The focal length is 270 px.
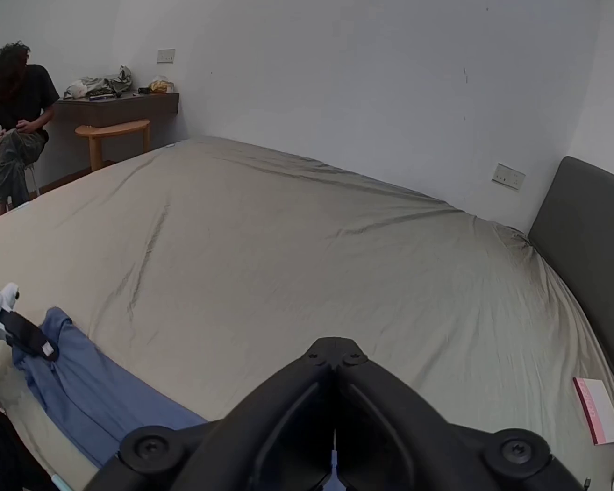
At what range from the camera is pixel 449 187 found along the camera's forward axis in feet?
3.926

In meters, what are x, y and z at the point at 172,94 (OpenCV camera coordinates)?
(-0.886, -0.934, 1.380)

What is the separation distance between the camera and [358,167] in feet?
4.302

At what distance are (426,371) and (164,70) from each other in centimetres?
208.1

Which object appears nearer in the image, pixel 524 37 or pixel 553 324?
pixel 553 324

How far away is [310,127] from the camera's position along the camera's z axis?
1293 millimetres

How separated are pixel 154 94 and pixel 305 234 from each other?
4.483 feet

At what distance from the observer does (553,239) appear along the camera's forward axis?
2.846ft

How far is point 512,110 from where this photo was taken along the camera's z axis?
89.5cm

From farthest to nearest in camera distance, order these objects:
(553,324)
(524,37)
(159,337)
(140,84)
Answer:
(140,84) → (524,37) → (553,324) → (159,337)

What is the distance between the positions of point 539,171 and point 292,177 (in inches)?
49.92

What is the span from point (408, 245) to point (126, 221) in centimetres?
85.7

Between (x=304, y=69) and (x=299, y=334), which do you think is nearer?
(x=299, y=334)

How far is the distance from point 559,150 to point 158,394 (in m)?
1.749

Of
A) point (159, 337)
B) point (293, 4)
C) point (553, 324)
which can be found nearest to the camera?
point (159, 337)

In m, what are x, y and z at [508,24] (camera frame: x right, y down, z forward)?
(0.912, -1.037, 0.687)

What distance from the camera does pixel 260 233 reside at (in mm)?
720

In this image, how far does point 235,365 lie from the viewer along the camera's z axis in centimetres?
39.8

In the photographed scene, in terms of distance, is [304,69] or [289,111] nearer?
[304,69]

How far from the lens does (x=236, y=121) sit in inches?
55.26

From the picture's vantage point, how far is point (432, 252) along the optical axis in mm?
794

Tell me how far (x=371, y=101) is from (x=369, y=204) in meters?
0.552

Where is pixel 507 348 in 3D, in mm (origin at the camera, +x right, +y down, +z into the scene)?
(464, 257, 477)
